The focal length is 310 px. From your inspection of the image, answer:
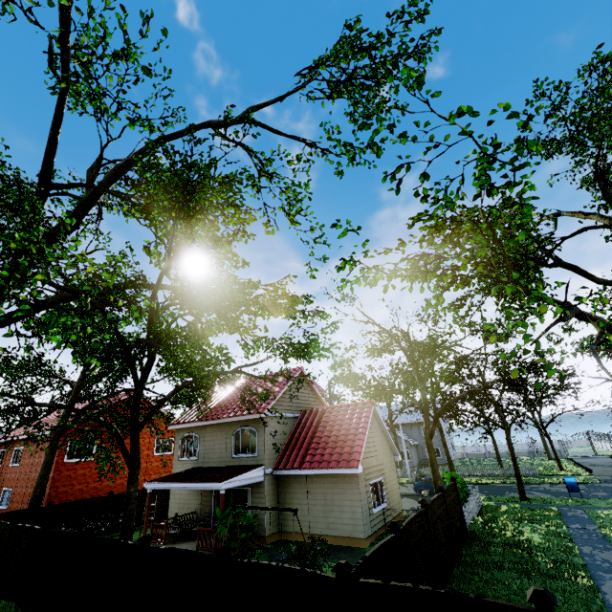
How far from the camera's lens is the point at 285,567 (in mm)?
6074

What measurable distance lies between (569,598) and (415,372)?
40.0ft

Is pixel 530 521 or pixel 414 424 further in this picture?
pixel 414 424

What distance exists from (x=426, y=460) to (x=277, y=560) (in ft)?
127

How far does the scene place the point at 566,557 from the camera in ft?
38.2

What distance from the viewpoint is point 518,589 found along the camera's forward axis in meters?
9.50

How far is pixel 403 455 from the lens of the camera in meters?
44.0

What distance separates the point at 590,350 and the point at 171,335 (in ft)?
37.7

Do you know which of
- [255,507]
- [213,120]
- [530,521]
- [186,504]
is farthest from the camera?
[186,504]

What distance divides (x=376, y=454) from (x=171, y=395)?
12.3 m

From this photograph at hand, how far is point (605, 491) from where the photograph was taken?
74.1 ft

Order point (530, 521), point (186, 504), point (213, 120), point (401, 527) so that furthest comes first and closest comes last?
point (186, 504)
point (530, 521)
point (213, 120)
point (401, 527)

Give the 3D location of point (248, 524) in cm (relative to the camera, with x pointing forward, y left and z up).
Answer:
(1377, 260, -983)

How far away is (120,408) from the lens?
24.1m

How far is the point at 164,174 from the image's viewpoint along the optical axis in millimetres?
6965

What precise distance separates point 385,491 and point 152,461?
2124 cm

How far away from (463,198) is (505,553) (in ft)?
48.6

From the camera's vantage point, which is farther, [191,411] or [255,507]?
[191,411]

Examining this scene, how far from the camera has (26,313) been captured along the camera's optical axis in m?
8.70

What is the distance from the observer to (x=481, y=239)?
4.52 meters

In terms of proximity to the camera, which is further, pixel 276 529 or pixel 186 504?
pixel 186 504

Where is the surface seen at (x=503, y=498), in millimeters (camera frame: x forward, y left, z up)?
(22141, -14288, -13942)

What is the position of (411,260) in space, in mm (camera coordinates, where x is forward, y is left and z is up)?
(5191, -1793, 771)
